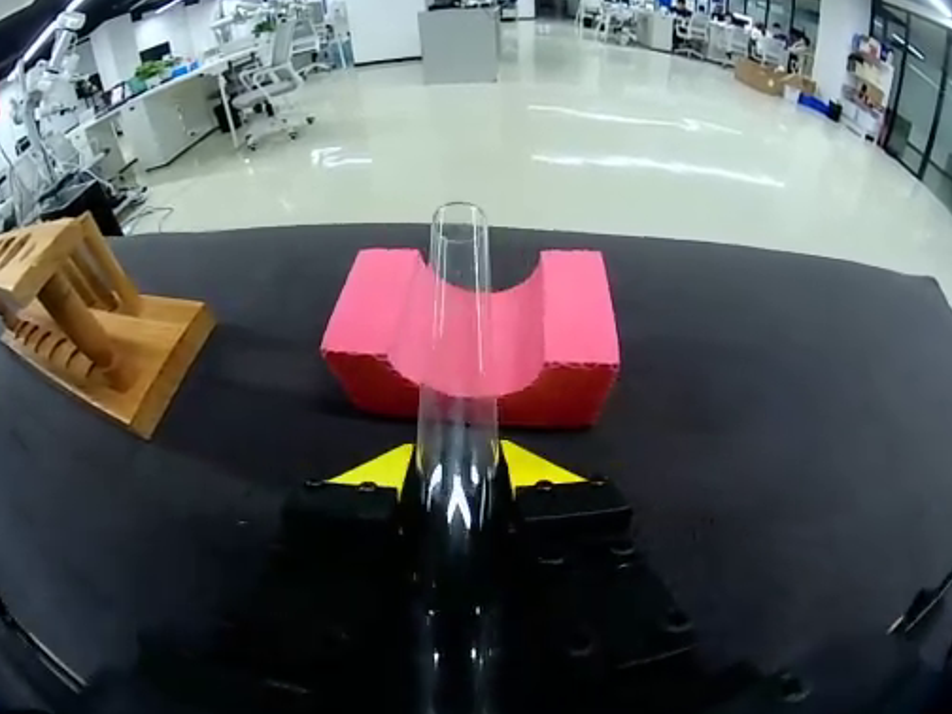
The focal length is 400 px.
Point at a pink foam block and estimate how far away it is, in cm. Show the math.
Location: (550, 371)
Endpoints: (325, 337), (616, 340)
Apparent span = sqrt((616 - 325)**2 + (340 - 337)**2) = 291 px
True span ~ 7.8 cm
Depth = focal length * true span / apparent span = 400 * 7.8 / 291 = 10.7 cm
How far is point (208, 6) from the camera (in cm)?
364.6
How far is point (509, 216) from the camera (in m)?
1.683
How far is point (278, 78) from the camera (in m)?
2.403
